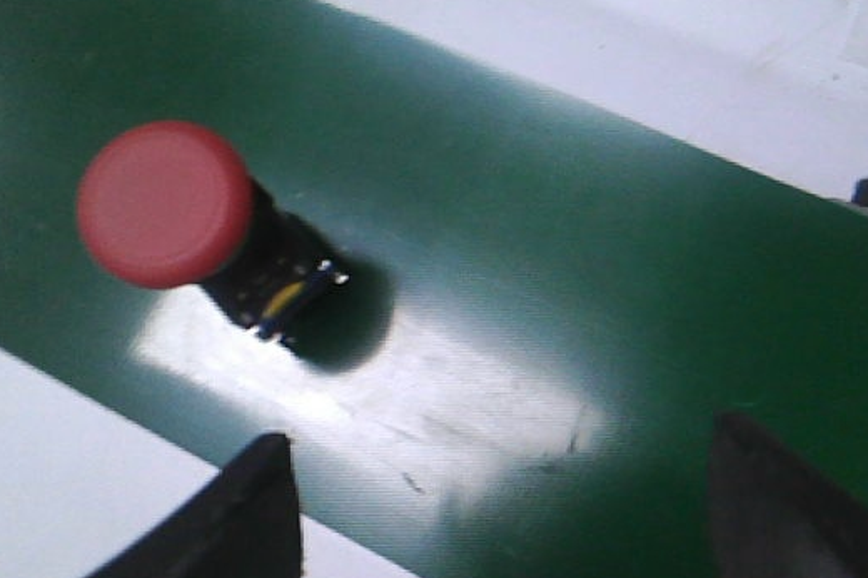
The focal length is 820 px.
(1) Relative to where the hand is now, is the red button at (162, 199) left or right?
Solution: left
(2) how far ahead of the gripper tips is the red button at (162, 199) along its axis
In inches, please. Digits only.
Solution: 2.5
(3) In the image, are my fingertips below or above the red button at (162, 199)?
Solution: below
